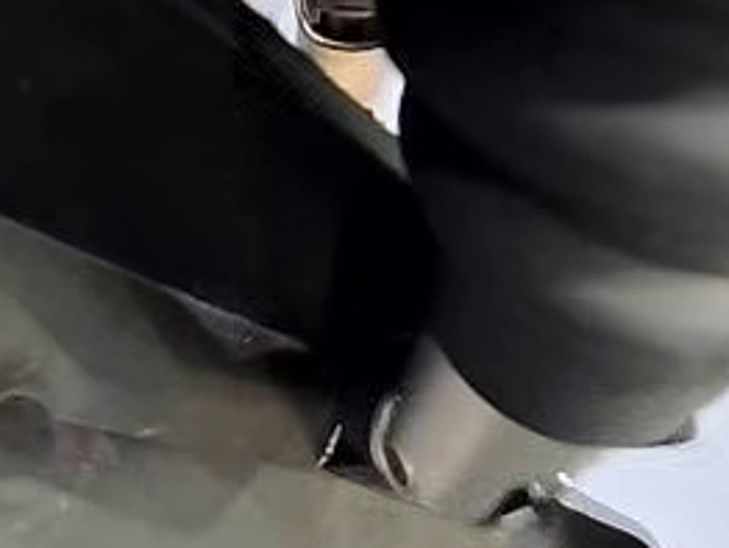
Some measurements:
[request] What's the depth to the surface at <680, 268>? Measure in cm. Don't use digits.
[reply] Seven centimetres.
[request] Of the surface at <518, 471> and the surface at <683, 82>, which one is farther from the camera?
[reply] The surface at <518, 471>.
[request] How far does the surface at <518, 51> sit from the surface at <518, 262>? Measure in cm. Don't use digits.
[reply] Two centimetres.
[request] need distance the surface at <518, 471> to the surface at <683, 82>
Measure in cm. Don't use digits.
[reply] Five centimetres.
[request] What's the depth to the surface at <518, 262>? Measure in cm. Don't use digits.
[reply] Eight centimetres.
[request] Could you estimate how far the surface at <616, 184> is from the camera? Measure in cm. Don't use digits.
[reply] Seven centimetres.
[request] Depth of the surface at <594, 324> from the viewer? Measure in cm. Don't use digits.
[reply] Eight centimetres.
